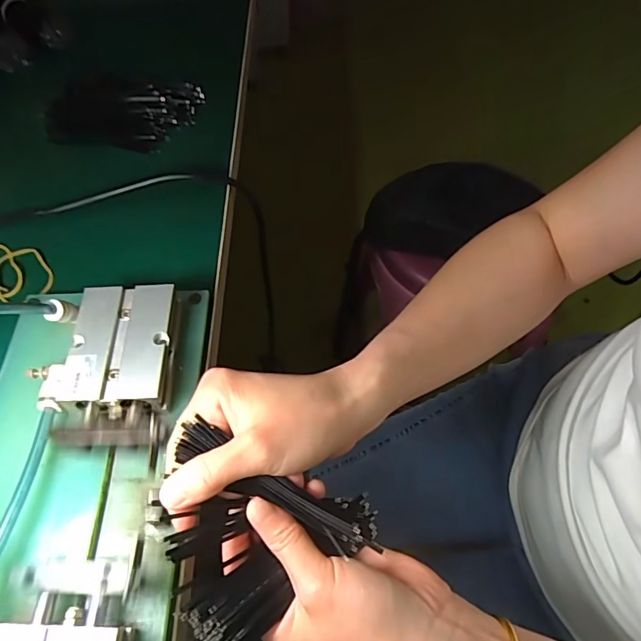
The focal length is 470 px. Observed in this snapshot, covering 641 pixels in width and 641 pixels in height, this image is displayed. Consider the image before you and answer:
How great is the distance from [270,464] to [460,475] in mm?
294

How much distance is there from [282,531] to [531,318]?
0.222 metres

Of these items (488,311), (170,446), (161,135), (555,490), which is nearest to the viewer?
(170,446)

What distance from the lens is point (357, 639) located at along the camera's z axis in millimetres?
191

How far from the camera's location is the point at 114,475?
23.4 centimetres

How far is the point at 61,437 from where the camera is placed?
22.9cm

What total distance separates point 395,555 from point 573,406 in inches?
8.25

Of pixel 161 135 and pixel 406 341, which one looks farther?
pixel 161 135

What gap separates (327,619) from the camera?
195 millimetres

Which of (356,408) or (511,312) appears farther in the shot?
(511,312)

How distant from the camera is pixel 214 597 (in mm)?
207

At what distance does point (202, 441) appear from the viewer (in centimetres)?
22.5

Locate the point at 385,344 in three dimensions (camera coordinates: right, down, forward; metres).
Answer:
(0.036, 0.015, 0.266)

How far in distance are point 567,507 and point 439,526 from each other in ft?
0.426

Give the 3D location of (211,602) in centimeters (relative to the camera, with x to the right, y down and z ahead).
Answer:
(-5.1, 13.2, 20.5)

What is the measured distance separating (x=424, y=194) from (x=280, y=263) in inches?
10.44

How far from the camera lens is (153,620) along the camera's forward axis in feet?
0.644

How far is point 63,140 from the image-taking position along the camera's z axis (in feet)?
1.325

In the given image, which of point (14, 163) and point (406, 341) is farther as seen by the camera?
point (14, 163)

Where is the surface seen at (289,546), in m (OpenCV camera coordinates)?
(-0.015, 0.108, 0.214)

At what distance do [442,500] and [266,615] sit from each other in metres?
0.268

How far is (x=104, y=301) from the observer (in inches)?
10.72

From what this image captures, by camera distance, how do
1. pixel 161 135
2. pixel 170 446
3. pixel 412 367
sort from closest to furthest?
pixel 170 446 → pixel 412 367 → pixel 161 135
